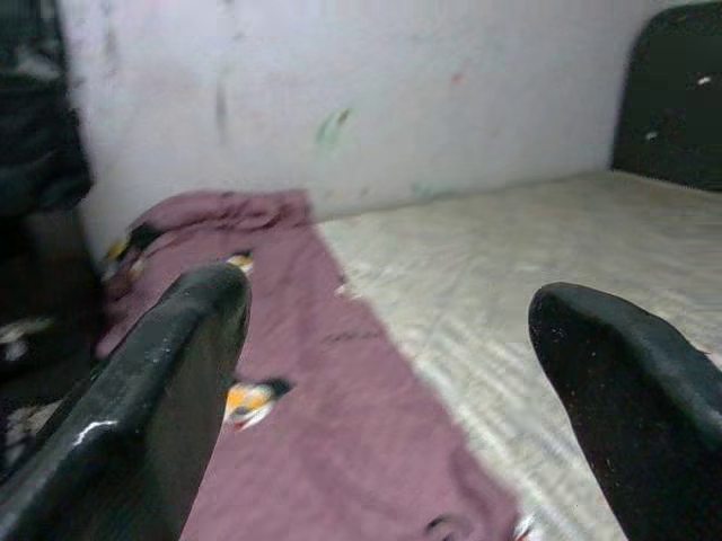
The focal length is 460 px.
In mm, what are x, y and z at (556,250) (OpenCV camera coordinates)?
(453, -48, 1077)

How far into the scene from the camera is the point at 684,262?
1.00 m

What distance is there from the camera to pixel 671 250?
3.459 feet

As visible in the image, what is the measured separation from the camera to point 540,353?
0.10m

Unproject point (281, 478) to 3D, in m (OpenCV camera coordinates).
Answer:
(-0.097, 0.244, 0.541)

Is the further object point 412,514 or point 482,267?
point 482,267

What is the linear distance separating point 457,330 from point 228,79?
0.81 m

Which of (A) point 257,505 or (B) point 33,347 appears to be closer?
(A) point 257,505

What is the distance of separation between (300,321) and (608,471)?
2.541 ft

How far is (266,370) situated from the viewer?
2.365 ft

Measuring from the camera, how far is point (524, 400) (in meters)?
0.65

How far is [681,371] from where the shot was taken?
63mm

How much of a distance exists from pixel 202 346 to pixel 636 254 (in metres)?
1.17

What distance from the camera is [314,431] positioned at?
60.4cm

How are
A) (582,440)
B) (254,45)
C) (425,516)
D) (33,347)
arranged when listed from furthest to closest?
1. (254,45)
2. (33,347)
3. (425,516)
4. (582,440)

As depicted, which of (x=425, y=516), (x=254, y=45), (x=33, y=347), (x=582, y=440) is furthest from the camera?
(x=254, y=45)

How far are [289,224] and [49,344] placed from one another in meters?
0.57

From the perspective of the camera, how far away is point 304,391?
0.67 meters

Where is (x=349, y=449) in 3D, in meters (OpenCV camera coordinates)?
(-0.018, 0.222, 0.573)

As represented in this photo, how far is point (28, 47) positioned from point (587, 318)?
1.19 m

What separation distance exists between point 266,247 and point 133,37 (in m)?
0.54

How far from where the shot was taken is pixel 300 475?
54.2 cm

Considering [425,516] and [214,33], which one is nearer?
[425,516]
